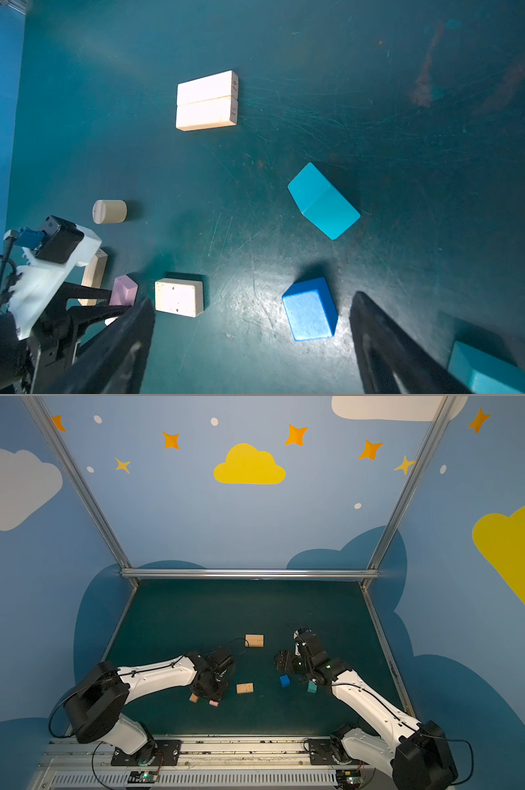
**State how much farther from the camera pixel x=316, y=245 is than the blue cube at x=309, y=308. Measure in inches. Answer in a sentence.**
The camera's distance to pixel x=316, y=245 is greater than its distance to the blue cube at x=309, y=308 by 1.1in.

**Range to pixel x=415, y=68? Measure in inches. Answer in a sentence.**
Judging by eye, pixel x=415, y=68 is 6.6in from the camera.

**the depth at pixel x=391, y=91? Measure in inches. Tell me briefly.**
The distance from the camera to pixel x=391, y=91 is 6.8in.

**I'm checking: pixel x=114, y=213 further than 4.6in from the camera? (yes/no)**
yes

**Camera-to-pixel x=249, y=279 range? Measure in inches. Tell me briefly.**
The image puts pixel x=249, y=279 at a depth of 8.7in.

